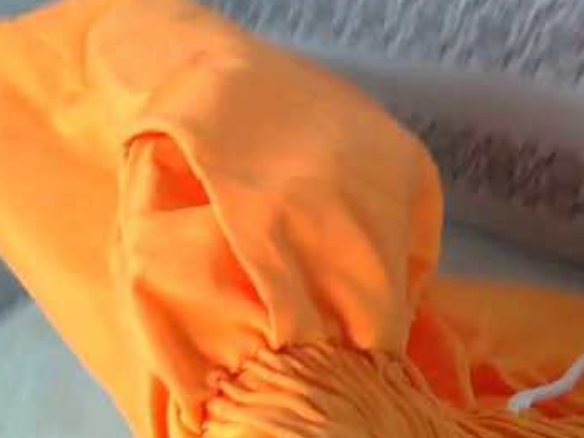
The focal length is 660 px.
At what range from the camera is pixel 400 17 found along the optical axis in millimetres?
579

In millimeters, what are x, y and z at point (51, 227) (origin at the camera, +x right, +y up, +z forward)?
(-97, -3, 263)

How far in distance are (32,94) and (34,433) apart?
0.393m

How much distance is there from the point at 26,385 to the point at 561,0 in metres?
0.581

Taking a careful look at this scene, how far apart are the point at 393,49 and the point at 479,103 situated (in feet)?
0.304

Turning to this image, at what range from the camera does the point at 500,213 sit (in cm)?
63.6

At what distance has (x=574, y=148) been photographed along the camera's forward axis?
534 millimetres

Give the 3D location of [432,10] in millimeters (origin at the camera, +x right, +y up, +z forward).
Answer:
(115, 170, 552)

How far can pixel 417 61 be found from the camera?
596mm

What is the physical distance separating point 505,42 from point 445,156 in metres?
0.145

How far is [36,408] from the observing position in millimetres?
615

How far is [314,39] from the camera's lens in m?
0.673

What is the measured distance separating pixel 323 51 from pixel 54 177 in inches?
17.44

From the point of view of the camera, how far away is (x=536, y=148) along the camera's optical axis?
1.840ft

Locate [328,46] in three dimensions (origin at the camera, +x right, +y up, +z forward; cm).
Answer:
(3.5, 17.0, 66.4)

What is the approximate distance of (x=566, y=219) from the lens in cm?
58.3

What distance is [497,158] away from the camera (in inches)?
23.55
